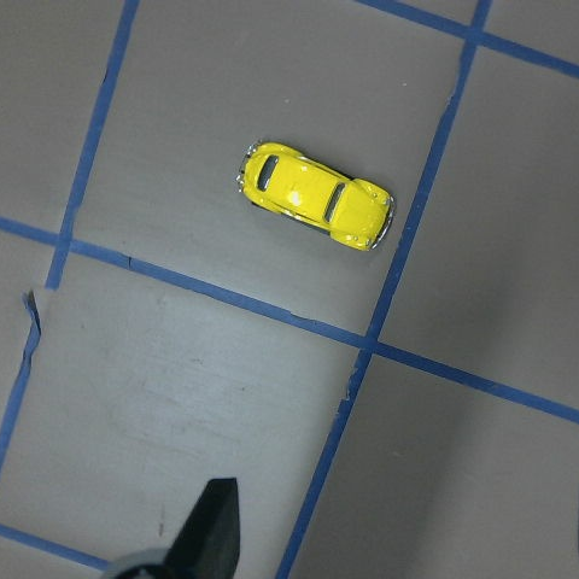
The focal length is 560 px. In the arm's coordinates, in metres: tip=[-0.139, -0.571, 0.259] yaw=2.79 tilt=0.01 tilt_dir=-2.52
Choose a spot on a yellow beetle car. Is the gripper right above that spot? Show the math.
Yellow beetle car: at (287, 183)
Spot straight below the gripper: (377, 332)
Gap right in the image ≈ -0.061 m
Gap up in the image ≈ 0.109 m
Image right, in the arm's axes = (cos(yaw), sin(yaw)) = (cos(2.79), sin(2.79)) = (-0.939, 0.344)
Image up, in the arm's axes = (-sin(yaw), cos(yaw)) = (-0.344, -0.939)
Move = gap right * image right + gap up * image up = -0.061 * (-0.939, 0.344) + 0.109 * (-0.344, -0.939) = (0.020, -0.123) m
New position = tip + move = (-0.139, -0.571) + (0.020, -0.123) = (-0.119, -0.694) m
Distance to move = sqrt(0.020^2 + (-0.123)^2) = 0.125 m
Lined up (within 0.02 m)? 0.125 >= 0.02, so no
